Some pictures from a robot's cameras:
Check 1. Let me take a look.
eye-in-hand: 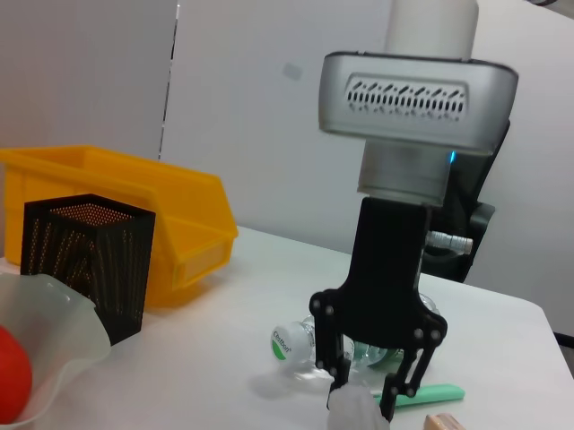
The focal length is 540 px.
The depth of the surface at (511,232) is 239.7 centimetres.
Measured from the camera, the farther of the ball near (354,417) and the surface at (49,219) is the surface at (49,219).
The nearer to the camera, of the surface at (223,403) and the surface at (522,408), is the surface at (223,403).
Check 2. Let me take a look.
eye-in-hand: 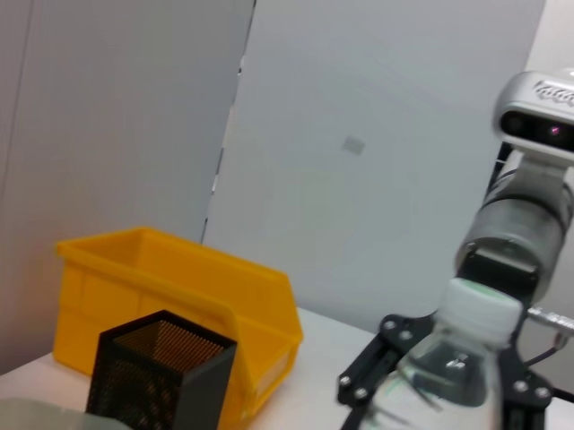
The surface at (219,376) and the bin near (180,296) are 9.1 centimetres apart.
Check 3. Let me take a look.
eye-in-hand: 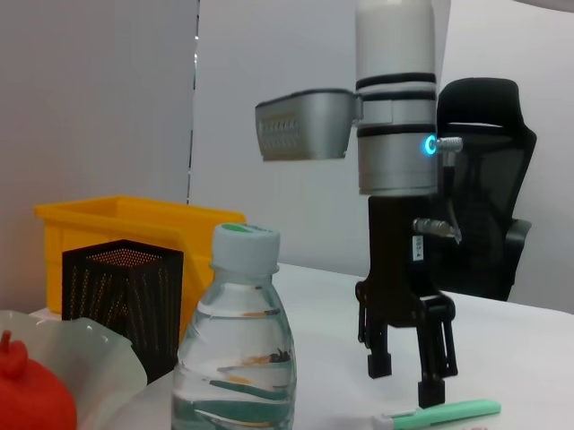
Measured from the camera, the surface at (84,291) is 44.7 centimetres away.
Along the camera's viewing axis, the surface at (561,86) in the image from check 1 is 223.7 centimetres out.
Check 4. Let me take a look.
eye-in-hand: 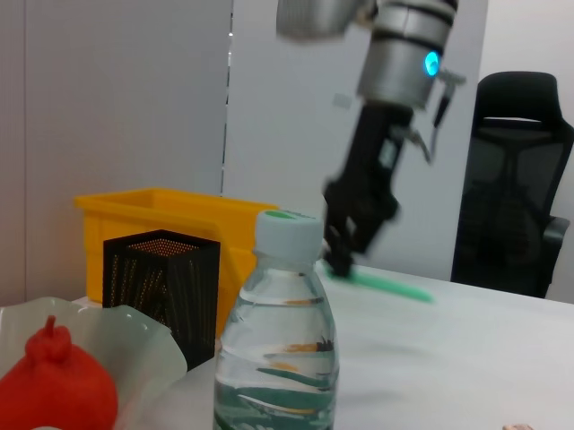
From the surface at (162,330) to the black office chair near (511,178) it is 202.2 centimetres.
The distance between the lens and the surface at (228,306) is 53.3 centimetres.
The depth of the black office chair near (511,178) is 216.4 centimetres.
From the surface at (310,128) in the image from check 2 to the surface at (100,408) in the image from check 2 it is 54.9 centimetres.
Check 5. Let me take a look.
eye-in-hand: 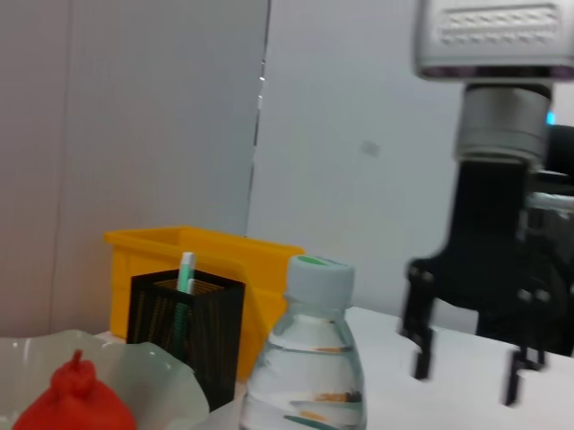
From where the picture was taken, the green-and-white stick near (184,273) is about 50.3 centimetres away.
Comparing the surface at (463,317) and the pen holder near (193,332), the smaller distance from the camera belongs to the pen holder near (193,332).
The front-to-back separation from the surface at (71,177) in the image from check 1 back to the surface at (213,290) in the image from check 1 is 8.6 centimetres.
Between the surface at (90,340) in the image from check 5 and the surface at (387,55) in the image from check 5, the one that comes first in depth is the surface at (90,340) in the image from check 5.
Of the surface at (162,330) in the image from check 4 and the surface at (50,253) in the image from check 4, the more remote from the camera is the surface at (50,253) in the image from check 4.
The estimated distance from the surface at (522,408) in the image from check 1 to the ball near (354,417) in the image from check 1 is 20.0 centimetres.
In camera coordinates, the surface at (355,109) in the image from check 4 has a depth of 88.2 centimetres.
